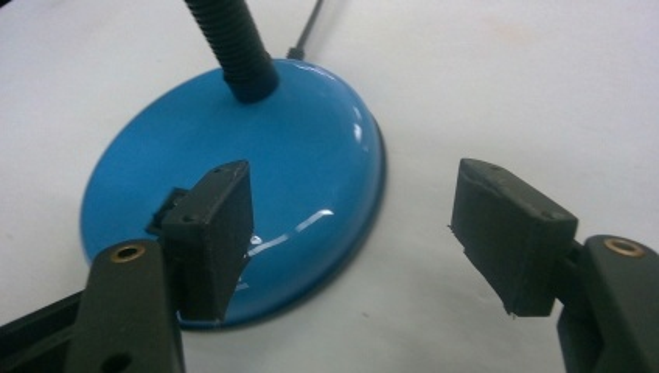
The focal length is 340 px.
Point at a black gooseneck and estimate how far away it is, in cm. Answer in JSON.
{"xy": [233, 47], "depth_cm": 14.2}
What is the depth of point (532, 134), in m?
0.15
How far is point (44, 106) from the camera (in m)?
0.25
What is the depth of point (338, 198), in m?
0.12
